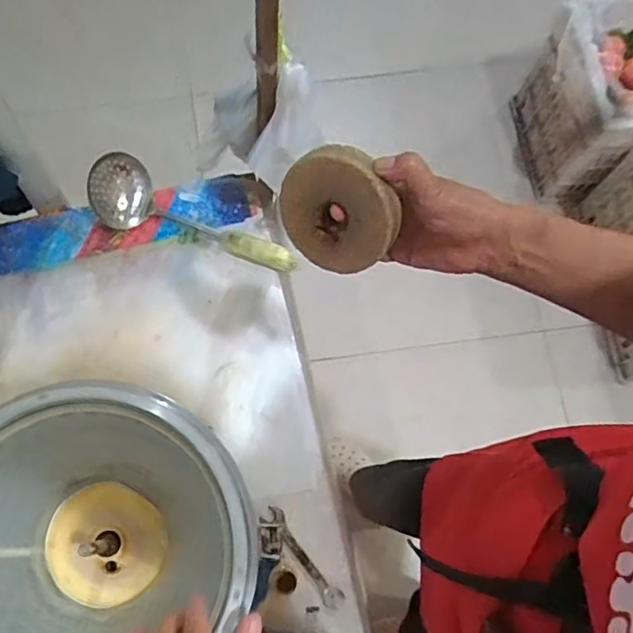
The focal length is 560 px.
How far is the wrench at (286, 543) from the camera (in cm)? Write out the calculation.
Opposite edges: (261, 514), (331, 609)
True size parallel to the image plane ~ 16.5 cm
Apparent size = sqrt((331 - 261)**2 + (609 - 514)**2) = 118 px
Depth = focal length * true size / apparent size = 560 * 16.5 / 118 = 78.3 cm
